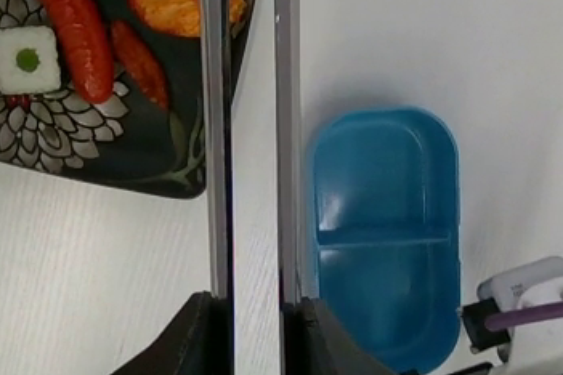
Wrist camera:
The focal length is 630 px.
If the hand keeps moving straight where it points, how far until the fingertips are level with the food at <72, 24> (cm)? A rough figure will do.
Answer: Around 26 cm
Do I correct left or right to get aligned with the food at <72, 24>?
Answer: Left
